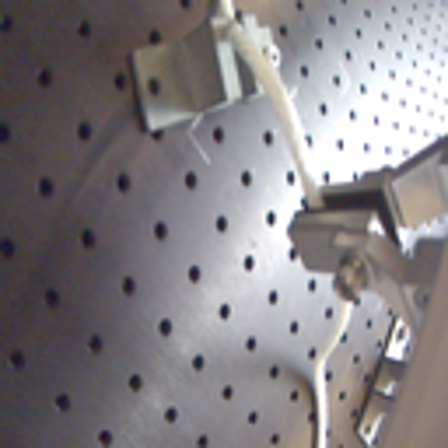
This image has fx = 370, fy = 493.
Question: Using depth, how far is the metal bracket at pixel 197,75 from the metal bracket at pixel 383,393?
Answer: approx. 23.7 cm

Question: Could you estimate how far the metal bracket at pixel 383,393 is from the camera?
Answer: approx. 27.3 cm

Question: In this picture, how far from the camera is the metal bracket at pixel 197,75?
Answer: approx. 16.8 cm

